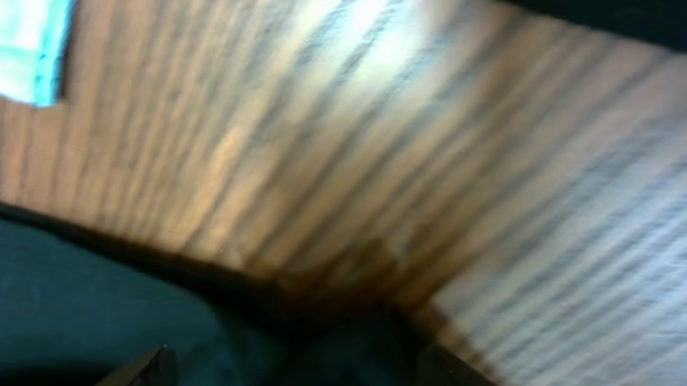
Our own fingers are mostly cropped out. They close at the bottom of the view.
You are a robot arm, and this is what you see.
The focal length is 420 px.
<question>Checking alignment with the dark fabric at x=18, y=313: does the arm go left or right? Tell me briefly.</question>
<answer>Going by the photo, left.</answer>
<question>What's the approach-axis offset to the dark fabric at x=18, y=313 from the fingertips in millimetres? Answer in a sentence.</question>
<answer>It's 64 millimeters.</answer>
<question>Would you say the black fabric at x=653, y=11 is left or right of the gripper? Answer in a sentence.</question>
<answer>I'm going with right.</answer>
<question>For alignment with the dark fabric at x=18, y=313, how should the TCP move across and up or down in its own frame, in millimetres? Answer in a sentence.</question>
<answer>You'd move 112 millimeters left and 36 millimeters down.</answer>
